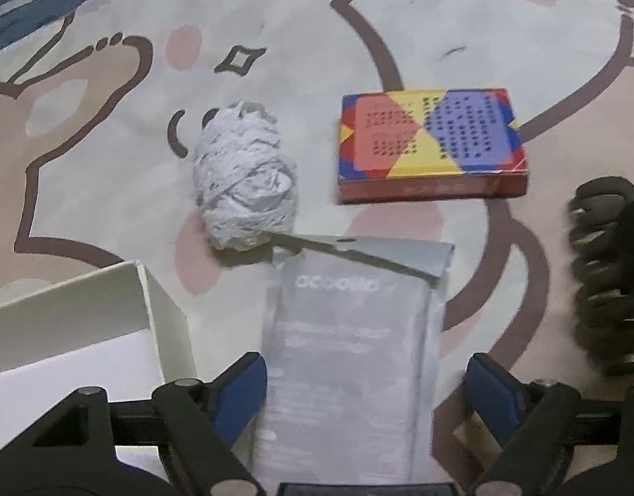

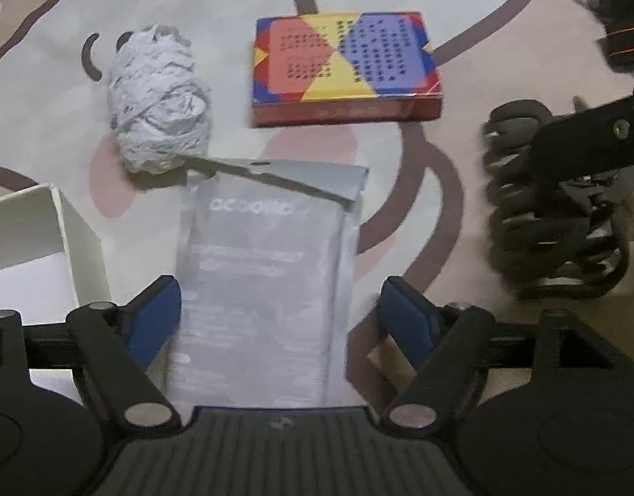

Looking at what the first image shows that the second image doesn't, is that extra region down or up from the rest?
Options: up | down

up

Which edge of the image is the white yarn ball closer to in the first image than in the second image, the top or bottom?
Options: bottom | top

bottom

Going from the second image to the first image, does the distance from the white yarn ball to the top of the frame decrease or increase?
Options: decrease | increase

increase

